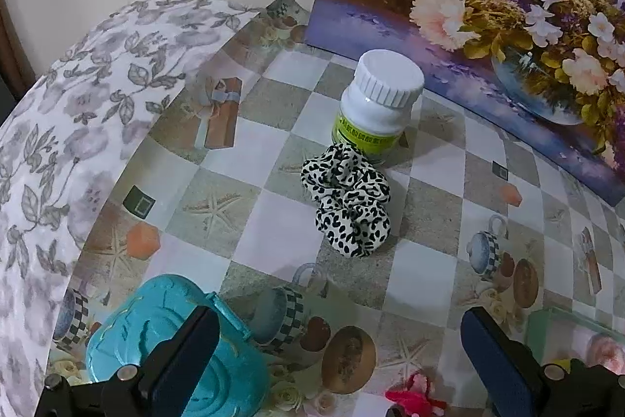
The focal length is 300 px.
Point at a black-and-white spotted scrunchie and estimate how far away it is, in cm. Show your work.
Pixel: (348, 190)
Edge pixels: (332, 145), (368, 254)
Size in pixels = √((368 − 332)² + (254 − 145)²) = 115 px
Physical size ≈ 9.2 cm
Depth = focal length × physical size / size in pixels = 300 × 9.2 / 115 = 24.0 cm
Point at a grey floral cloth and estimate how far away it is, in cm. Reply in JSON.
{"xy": [126, 73], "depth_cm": 26.7}
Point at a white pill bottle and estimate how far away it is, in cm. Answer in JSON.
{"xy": [376, 106], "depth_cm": 20.3}
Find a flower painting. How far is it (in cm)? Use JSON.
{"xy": [533, 9], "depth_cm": 22.1}
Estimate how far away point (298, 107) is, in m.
0.289
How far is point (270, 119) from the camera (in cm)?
27.6
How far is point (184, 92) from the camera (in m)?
0.240
